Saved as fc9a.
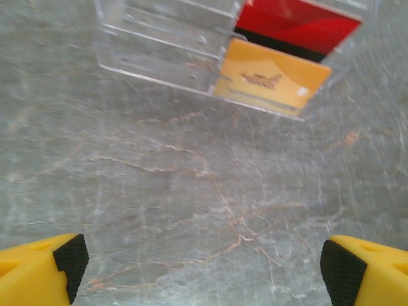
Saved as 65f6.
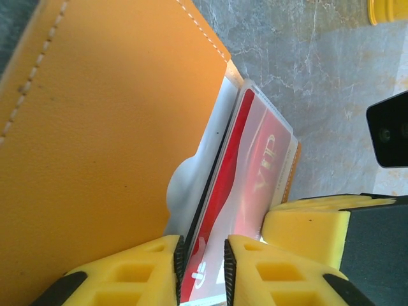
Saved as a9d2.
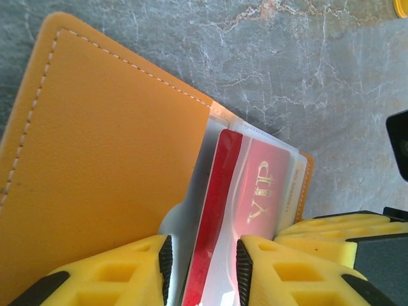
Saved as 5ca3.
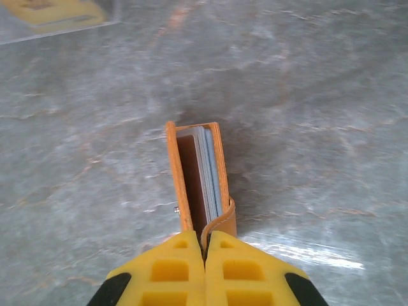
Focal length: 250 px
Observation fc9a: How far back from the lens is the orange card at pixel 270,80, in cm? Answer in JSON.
{"result_cm": 21.3}
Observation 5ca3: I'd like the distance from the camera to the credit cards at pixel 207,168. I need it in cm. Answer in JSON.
{"result_cm": 13.2}
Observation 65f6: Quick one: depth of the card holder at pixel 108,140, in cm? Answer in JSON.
{"result_cm": 6.7}
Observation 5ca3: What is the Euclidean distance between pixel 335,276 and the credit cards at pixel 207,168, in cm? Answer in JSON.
{"result_cm": 12.4}
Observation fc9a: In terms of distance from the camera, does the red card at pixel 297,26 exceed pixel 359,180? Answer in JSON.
{"result": false}
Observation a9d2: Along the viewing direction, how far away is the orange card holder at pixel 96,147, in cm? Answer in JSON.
{"result_cm": 7.1}
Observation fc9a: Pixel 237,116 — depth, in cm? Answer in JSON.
{"result_cm": 23.5}
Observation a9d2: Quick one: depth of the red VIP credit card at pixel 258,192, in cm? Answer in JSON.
{"result_cm": 11.6}
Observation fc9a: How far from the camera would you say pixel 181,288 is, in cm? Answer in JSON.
{"result_cm": 20.8}
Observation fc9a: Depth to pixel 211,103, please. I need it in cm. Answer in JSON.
{"result_cm": 23.2}
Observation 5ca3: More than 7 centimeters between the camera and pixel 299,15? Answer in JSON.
{"result": true}
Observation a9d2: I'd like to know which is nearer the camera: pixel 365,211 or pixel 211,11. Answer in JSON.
{"result": "pixel 211,11"}
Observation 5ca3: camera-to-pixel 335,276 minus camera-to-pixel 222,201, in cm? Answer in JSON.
{"result_cm": 3.9}
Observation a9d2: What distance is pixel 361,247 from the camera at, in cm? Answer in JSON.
{"result_cm": 10.3}
